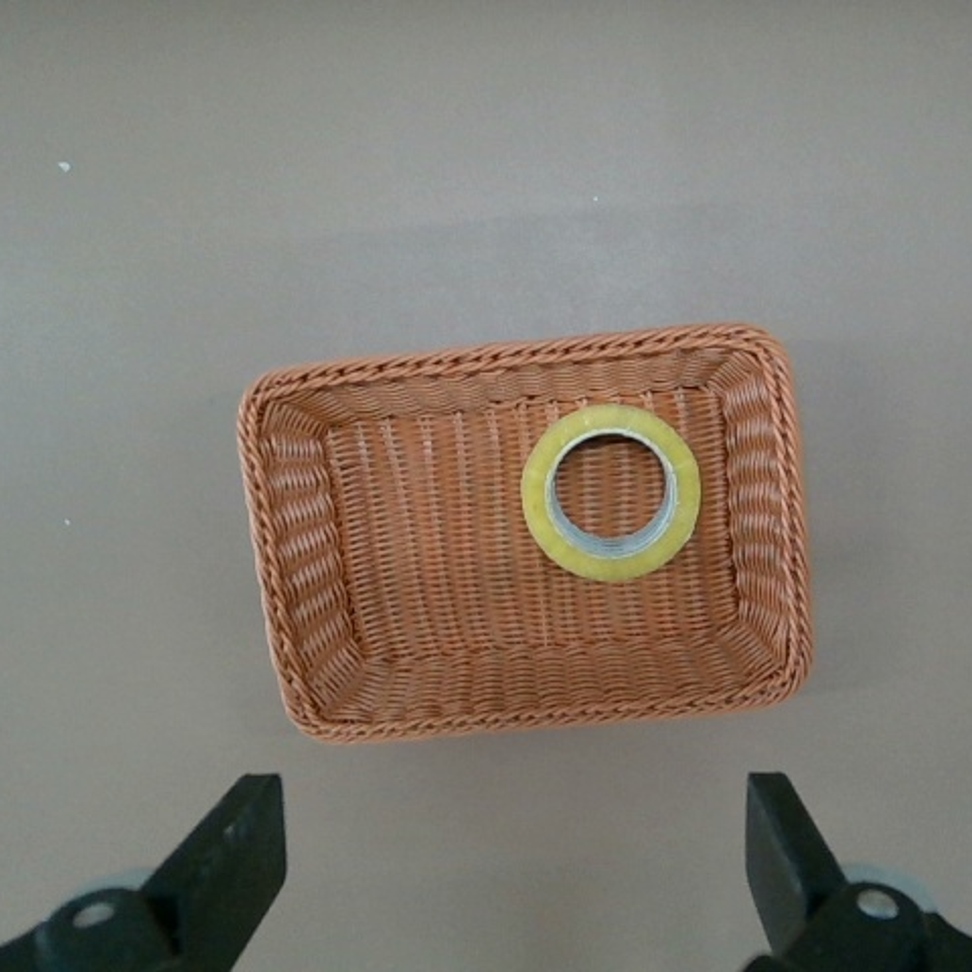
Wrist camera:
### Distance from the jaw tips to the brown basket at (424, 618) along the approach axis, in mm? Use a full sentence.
The brown basket lies ahead of the gripper tips, along the gripper axis, by 389 mm.

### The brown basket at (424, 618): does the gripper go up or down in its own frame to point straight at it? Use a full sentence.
To aim directly at the brown basket at (424, 618), the end effector must shift, in its own frame, down.

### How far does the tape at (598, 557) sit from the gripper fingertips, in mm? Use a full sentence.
The straight-line distance between the gripper tips and the tape is 331 mm.

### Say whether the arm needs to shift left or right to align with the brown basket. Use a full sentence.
The side of the gripper that the brown basket is on is the left.

